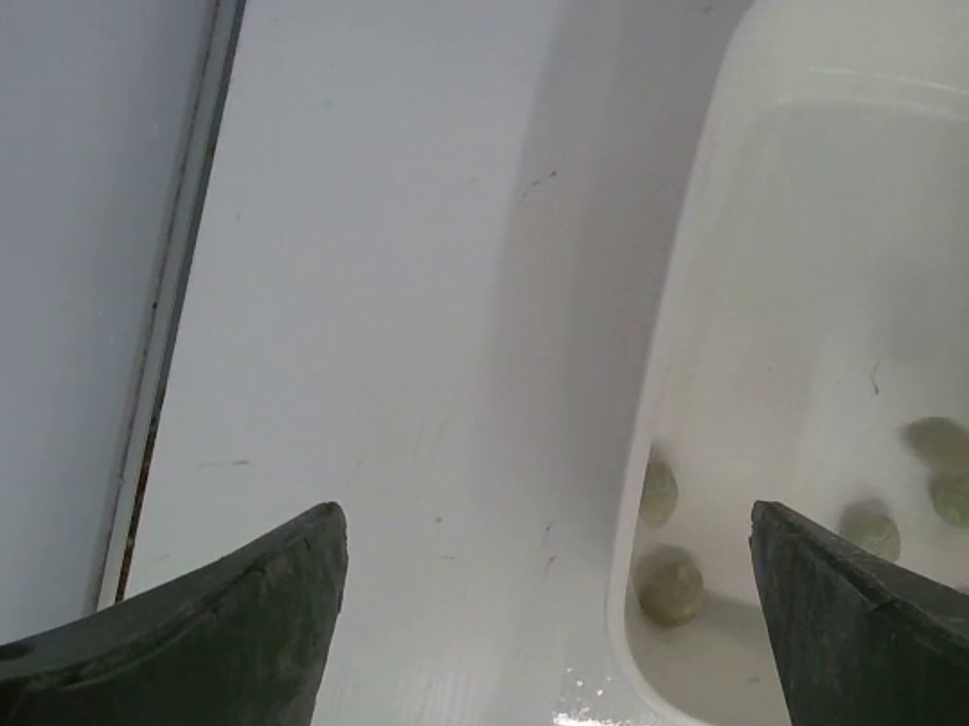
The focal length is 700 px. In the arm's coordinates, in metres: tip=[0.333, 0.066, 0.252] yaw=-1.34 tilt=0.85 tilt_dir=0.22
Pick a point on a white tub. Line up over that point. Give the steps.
White tub: pixel (905, 211)
Going straight down, the gripper lands at: (545, 453)
Gap right in the picture ≈ 0.198 m
Gap up in the picture ≈ 0.132 m
Picture right, in the arm's axes = (cos(yaw), sin(yaw)) = (cos(-1.34), sin(-1.34)) = (0.229, -0.973)
Picture up, in the arm's axes = (-sin(yaw), cos(yaw)) = (0.973, 0.229)
Move = gap right · picture right + gap up · picture up = 0.198 · (0.229, -0.973) + 0.132 · (0.973, 0.229) = (0.174, -0.162) m
Goal = tip + move = (0.333, 0.066) + (0.174, -0.162) = (0.507, -0.096) m
Length of the move = √(0.174² + (-0.162)²) = 0.238 m
Lined up before the move (within 0.02 m)? 0.238 ≥ 0.02, so no
